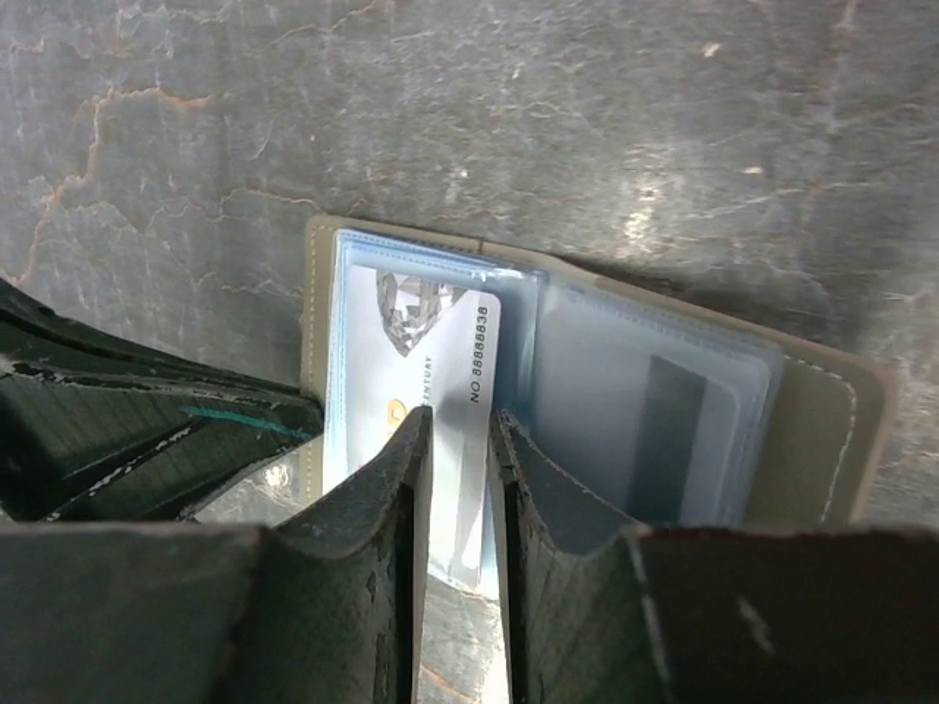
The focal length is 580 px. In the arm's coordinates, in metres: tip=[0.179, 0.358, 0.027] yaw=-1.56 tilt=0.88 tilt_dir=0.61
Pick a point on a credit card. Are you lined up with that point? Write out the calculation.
Credit card: at (421, 338)
Going straight down, the gripper lands at: (464, 419)
Gap right in the image ≈ -0.013 m
Gap up in the image ≈ 0.020 m
Image right, in the arm's axes = (cos(yaw), sin(yaw)) = (cos(-1.56), sin(-1.56)) = (0.011, -1.000)
Image up, in the arm's axes = (-sin(yaw), cos(yaw)) = (1.000, 0.011)
Move = gap right · image right + gap up · image up = -0.013 · (0.011, -1.000) + 0.020 · (1.000, 0.011) = (0.020, 0.013) m
New position = tip + move = (0.179, 0.358) + (0.020, 0.013) = (0.199, 0.371) m
Length of the move = √(0.020² + 0.013²) = 0.024 m
Lined up (within 0.02 m)? 0.024 ≥ 0.02, so no
